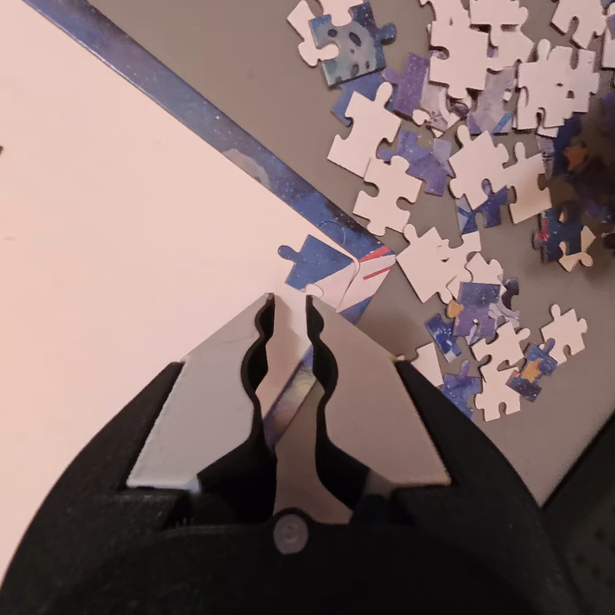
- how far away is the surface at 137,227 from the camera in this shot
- The estimated depth of the surface at 137,227 from the camera is 0.141 m.
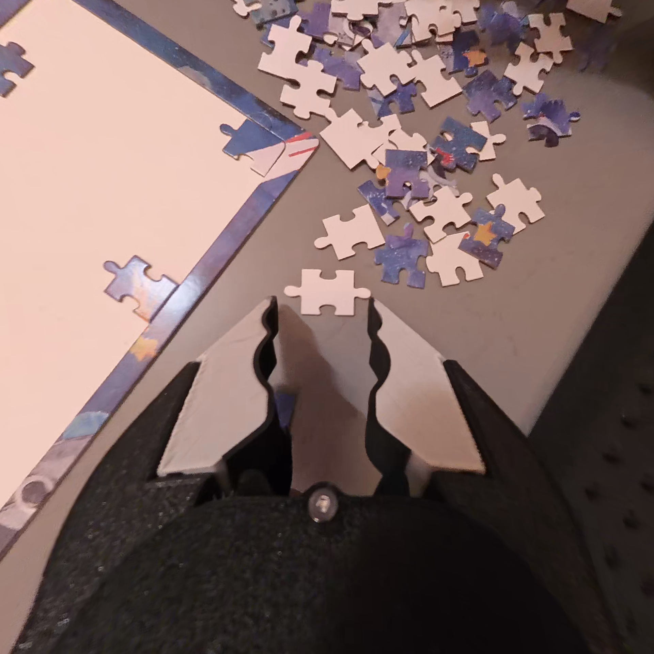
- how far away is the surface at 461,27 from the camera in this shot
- The estimated depth of the surface at 461,27 from the camera is 0.194 m.
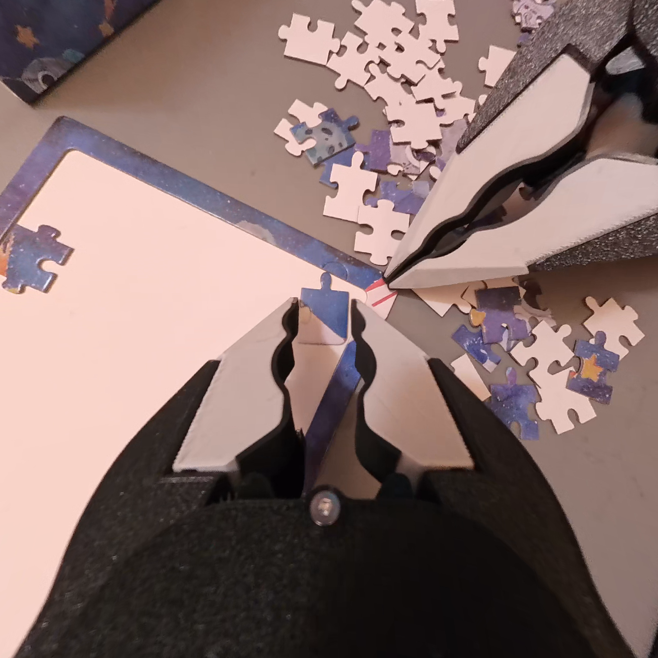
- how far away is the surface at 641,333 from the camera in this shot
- The estimated depth of the surface at 641,333 from the camera is 0.171 m.
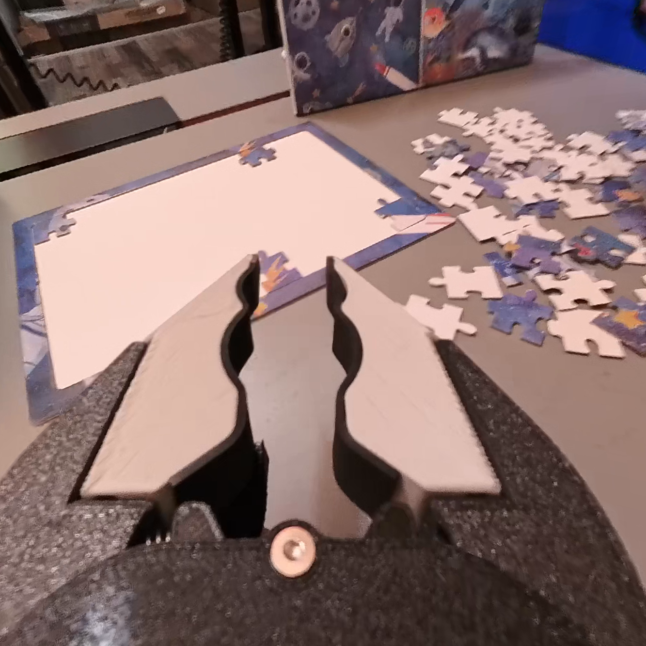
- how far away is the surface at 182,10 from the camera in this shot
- The estimated depth of the surface at 182,10 from the camera is 3.088 m.
